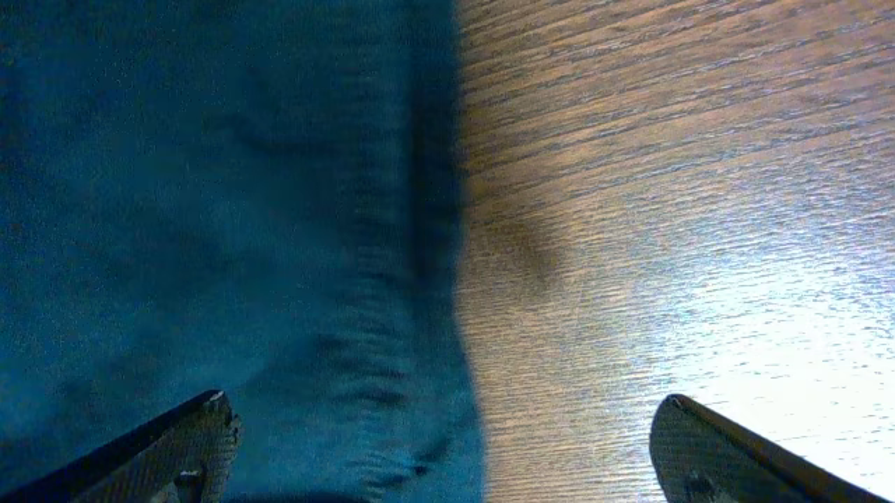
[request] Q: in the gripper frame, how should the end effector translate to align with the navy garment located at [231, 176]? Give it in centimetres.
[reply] 6.4 cm to the left / 3.4 cm up
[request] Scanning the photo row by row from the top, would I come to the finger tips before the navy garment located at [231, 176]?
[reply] no
